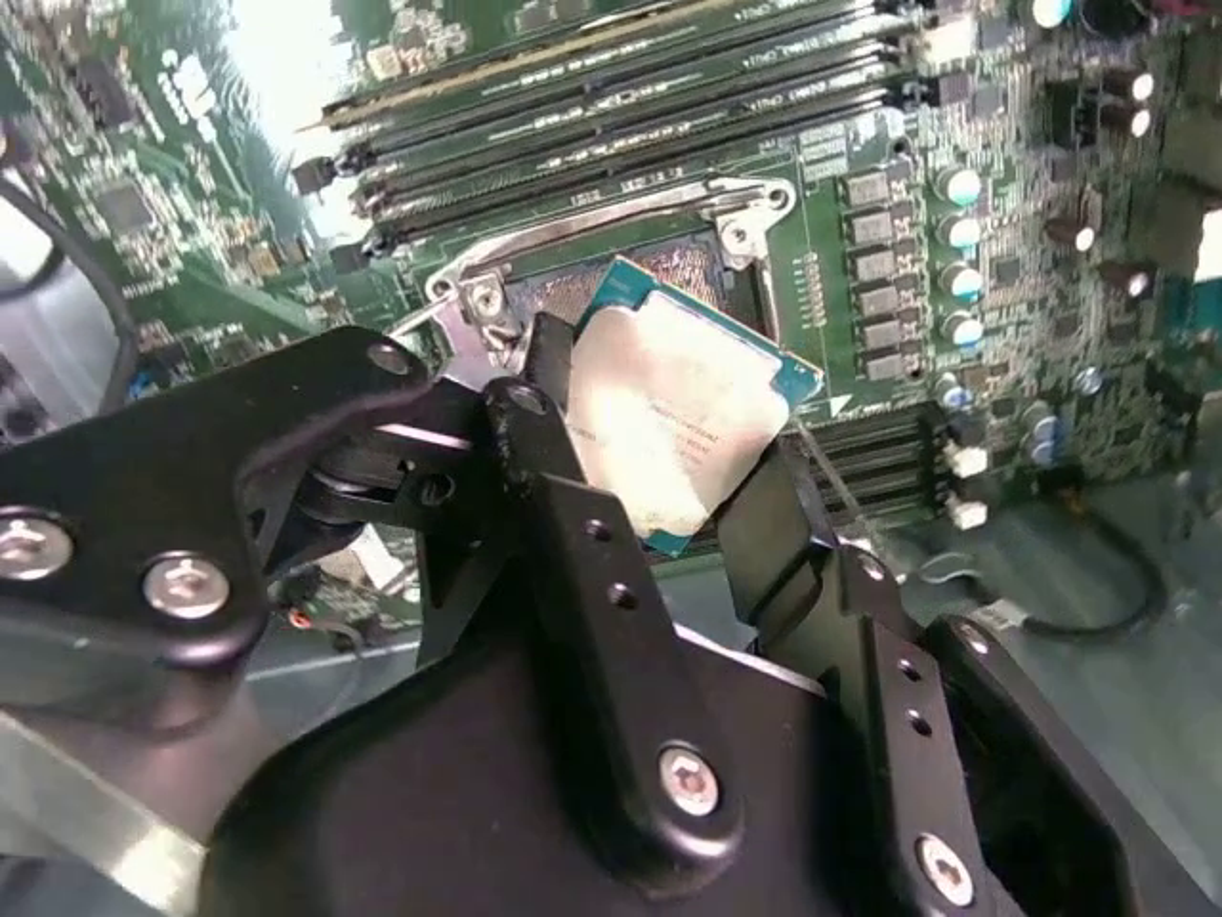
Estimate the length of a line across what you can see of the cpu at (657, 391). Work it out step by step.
Real size ≈ 4.3 cm
Edge pixels: (581, 326), (749, 470)
Size in the image = √((749 − 581)² + (470 − 326)²) = 221 px
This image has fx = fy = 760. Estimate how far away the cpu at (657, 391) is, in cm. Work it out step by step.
Depth = focal length × real size ÷ size in the image = 760 × 4.3 ÷ 221 = 14.8 cm
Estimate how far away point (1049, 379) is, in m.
0.227
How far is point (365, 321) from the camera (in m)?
0.218
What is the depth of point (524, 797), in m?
0.062
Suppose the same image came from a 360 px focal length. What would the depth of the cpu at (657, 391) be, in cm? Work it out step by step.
Depth = focal length × real size ÷ size in the image = 360 × 4.3 ÷ 221 = 7.0 cm
